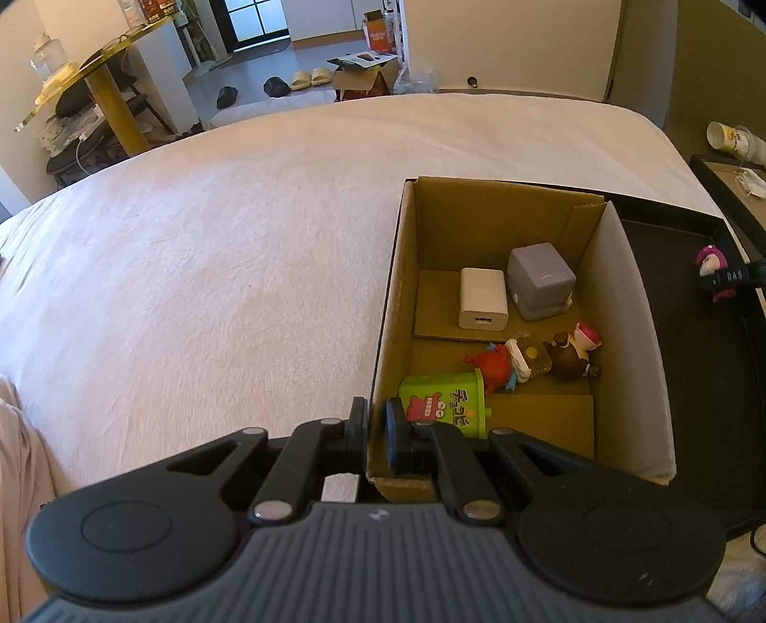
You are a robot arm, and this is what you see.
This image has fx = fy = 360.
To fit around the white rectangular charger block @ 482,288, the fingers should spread 3.7 centimeters.
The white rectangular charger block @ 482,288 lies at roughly 27.0 centimeters from the camera.
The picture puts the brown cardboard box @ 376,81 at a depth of 122.7 centimeters.
